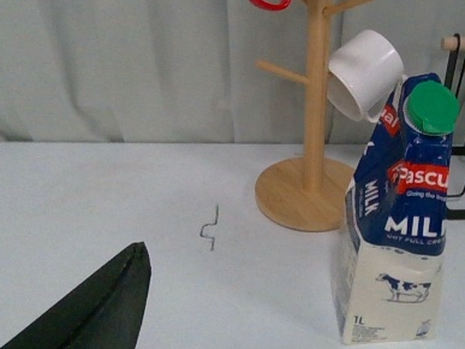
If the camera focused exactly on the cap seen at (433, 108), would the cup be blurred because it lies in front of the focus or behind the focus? behind the focus
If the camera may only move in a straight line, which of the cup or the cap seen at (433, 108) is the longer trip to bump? the cup
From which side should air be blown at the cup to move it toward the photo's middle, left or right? right
